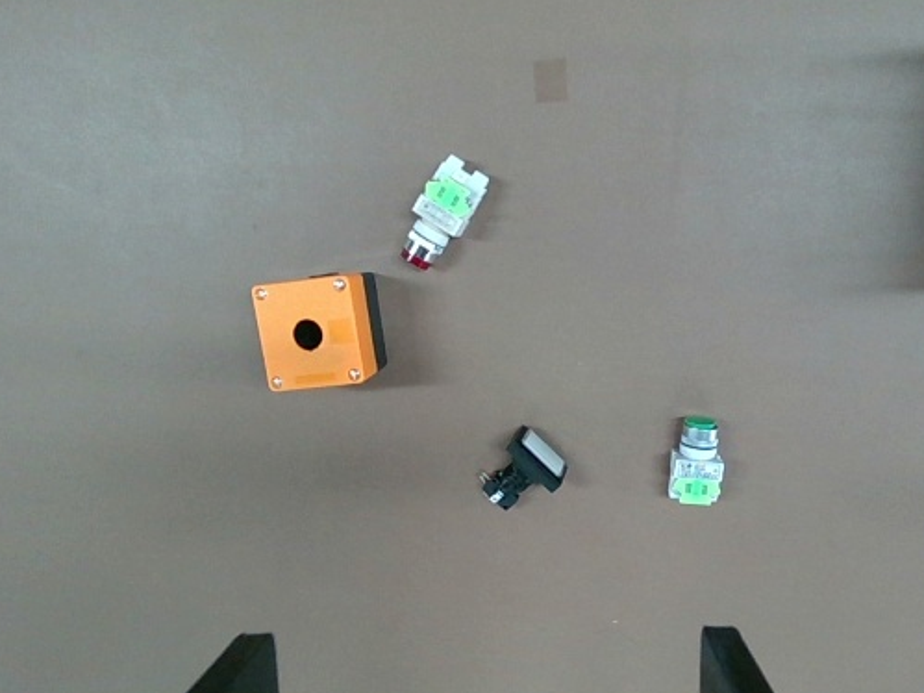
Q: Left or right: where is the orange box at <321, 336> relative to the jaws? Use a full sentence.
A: Measured against the claw, the orange box at <321, 336> lies left.
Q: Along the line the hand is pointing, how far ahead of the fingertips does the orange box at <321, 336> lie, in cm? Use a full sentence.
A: Projected onto the approach axis, the distance from the fingertips to the orange box at <321, 336> comes to 35 cm.
